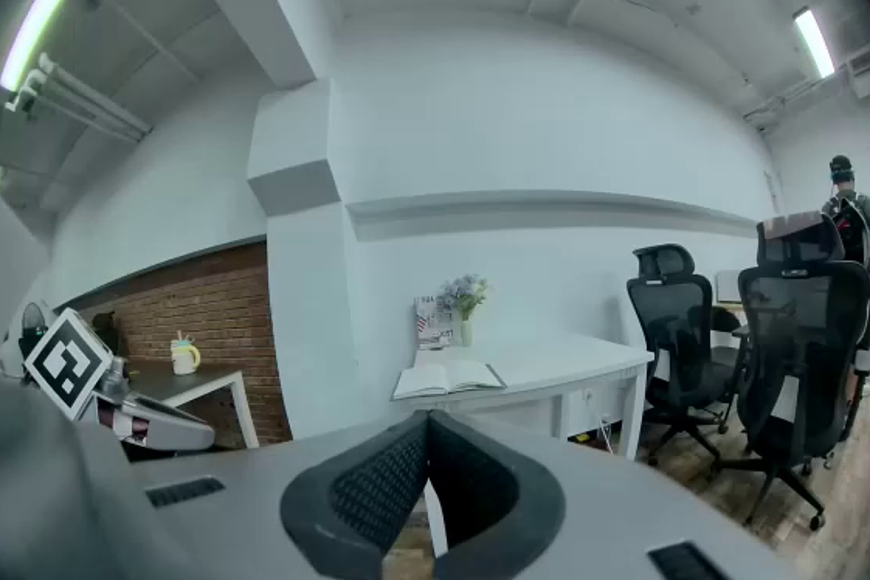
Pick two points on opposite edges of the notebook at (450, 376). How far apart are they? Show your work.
Actual size ≈ 30.0 cm
Edges: (397, 383), (494, 372)
Apparent size = √((494 − 397)² + (383 − 372)²) = 98 px
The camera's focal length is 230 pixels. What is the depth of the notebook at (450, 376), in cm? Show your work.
Depth = focal length × actual size ÷ apparent size = 230 × 30.0 ÷ 98 = 70.4 cm
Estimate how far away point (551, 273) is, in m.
1.186
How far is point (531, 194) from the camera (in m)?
1.088
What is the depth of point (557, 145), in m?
1.024
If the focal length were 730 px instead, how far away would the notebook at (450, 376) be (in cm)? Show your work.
Depth = focal length × actual size ÷ apparent size = 730 × 30.0 ÷ 98 = 223.5 cm
